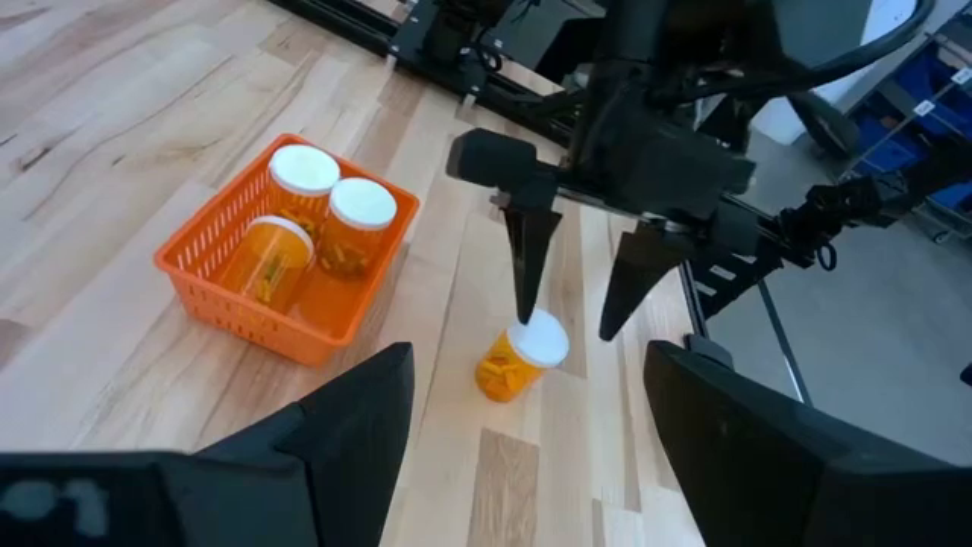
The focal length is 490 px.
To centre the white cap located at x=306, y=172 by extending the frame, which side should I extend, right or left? left
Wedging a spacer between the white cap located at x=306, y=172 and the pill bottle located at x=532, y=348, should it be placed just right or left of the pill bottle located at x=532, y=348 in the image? left
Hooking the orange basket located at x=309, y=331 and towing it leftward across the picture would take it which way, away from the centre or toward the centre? away from the centre
